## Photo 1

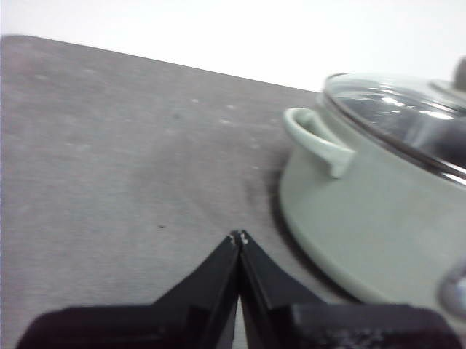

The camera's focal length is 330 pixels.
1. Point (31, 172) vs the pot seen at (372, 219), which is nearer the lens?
The pot seen at (372, 219) is closer.
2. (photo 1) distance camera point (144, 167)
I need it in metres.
Around 0.370 m.
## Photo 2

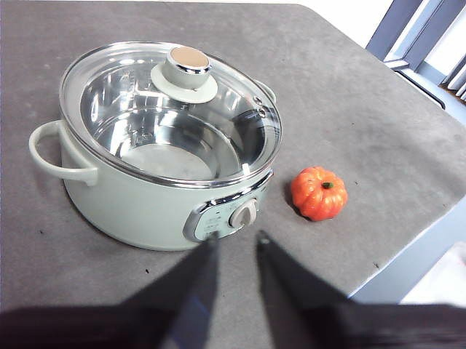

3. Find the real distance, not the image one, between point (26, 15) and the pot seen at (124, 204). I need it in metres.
They're about 0.542 m apart.
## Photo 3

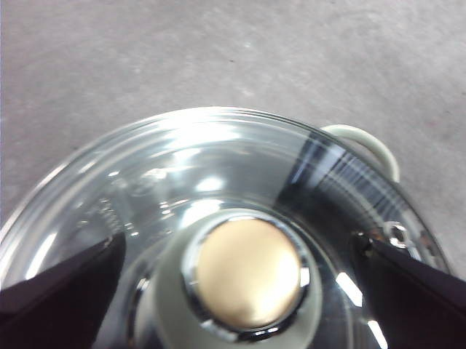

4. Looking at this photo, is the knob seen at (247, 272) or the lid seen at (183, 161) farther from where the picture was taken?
Looks like the lid.
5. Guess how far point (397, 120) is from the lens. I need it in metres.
It's about 0.435 m away.
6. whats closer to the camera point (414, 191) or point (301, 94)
Point (414, 191).
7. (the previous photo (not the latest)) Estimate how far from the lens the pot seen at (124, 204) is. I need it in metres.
It's roughly 0.317 m from the lens.
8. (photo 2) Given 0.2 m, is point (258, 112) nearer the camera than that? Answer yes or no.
No
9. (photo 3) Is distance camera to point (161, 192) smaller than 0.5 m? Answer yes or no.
Yes
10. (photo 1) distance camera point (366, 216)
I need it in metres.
0.236 m.
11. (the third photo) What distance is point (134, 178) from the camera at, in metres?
Point (134, 178) sits about 0.210 m away.
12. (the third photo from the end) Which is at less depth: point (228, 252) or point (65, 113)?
Point (228, 252) is nearer.
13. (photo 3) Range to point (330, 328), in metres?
Roughly 0.251 m.
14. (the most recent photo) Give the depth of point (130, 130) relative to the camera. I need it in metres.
About 0.211 m from the camera.
